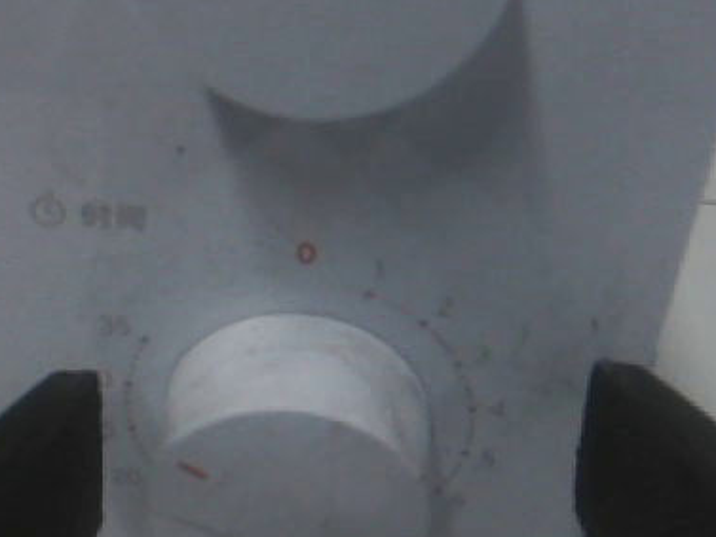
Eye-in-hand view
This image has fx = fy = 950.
Seen from the camera, the spot at [713, 232] lies further off than the spot at [639, 384] by about 11 inches.
Seen from the camera, the small round white timer knob at [293, 443] lies further off than the spot at [166, 44] by about 1 inch.
Seen from the camera, the spot at [699, 295] lies further off than the spot at [236, 408] by about 10 inches.
The distance from the camera to the spot at [270, 300] is 5 inches.
The distance from the spot at [236, 408] to the spot at [204, 222] is 1 inch.
In camera coordinates, the spot at [204, 222] has a depth of 5 inches.
The actual distance between the spot at [166, 44] and the small round white timer knob at [293, 443] is close to 2 inches.
The direct distance between the spot at [713, 232] and the spot at [270, 300] works out to 12 inches.
